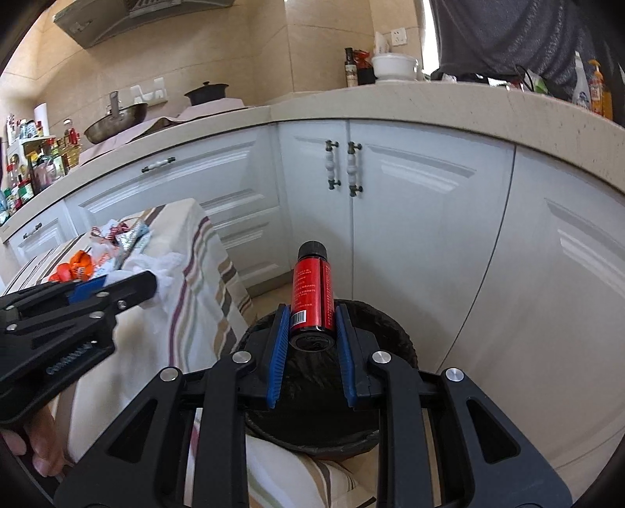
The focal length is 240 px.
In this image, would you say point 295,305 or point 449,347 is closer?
point 295,305

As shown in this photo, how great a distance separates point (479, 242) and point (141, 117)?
1.16 metres

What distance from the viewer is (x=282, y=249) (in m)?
1.01

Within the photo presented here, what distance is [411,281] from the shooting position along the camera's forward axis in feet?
1.49

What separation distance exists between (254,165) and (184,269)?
1.834 feet

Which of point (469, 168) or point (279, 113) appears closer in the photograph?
point (469, 168)

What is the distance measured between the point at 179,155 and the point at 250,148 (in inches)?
9.58

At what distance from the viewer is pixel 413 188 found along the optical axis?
372 millimetres

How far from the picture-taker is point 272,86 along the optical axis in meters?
0.90

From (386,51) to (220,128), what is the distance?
0.77m

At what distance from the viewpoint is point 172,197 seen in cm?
68.6

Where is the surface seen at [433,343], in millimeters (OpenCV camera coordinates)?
(255, 193, 443)

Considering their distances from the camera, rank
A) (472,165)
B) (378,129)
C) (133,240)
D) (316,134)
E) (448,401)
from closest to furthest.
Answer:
(448,401) → (472,165) → (133,240) → (378,129) → (316,134)

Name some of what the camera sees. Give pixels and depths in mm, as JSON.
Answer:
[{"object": "tissue", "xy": [166, 270], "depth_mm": 269}, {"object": "small red bottle", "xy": [313, 291], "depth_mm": 126}]

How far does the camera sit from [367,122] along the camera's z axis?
0.40 meters

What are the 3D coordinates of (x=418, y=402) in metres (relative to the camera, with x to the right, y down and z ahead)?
(0.031, 0.043, 0.055)

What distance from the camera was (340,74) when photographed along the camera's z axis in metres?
0.81

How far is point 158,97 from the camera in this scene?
2.681ft
